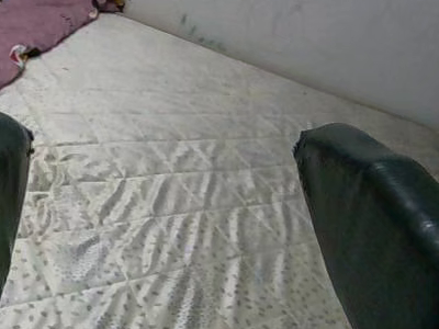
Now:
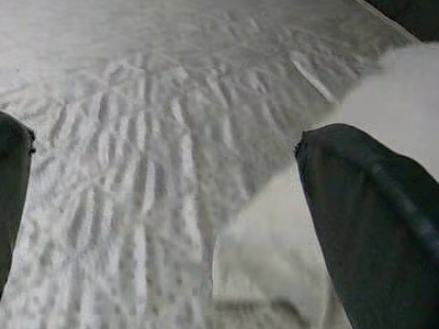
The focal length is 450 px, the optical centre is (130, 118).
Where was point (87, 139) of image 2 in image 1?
[135, 229]
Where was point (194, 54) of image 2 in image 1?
[267, 161]
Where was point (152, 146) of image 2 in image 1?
[197, 261]
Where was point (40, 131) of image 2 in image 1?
[92, 200]
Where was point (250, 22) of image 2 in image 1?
hidden
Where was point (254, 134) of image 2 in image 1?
[305, 285]
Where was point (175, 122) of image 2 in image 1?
[227, 239]
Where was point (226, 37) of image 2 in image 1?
hidden
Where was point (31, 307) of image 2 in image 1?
out of view
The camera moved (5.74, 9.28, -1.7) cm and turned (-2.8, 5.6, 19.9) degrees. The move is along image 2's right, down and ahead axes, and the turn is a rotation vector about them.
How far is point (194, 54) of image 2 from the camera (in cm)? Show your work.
In image 1: (267, 161)
Lens distortion: small
Without the rotation = (267, 161) rotated by (2.8, -5.6, -19.9) degrees = (223, 98)
Disparity in y = 98 - 54 = 44 px
Pixels from centre = 98 - 118 = -20 px
Depth = (focal length * move down - pixels from centre * move ahead) / disparity = (450 * 9.28 - (-20) * (-1.7)) / 44 = (4176 - 34) / 44 = 4142 / 44 = 94.1 cm
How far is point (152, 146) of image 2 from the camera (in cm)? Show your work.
In image 1: (197, 261)
Lens distortion: small
Without the rotation = (197, 261) rotated by (2.8, -5.6, -19.9) degrees = (192, 213)
Disparity in y = 213 - 146 = 67 px
Pixels from centre = 213 - 118 = 95 px
Depth = (focal length * move down - pixels from centre * move ahead) / disparity = (450 * 9.28 - 95 * (-1.7)) / 67 = (4176 - (-161.5)) / 67 = 4337.5 / 67 = 64.7 cm
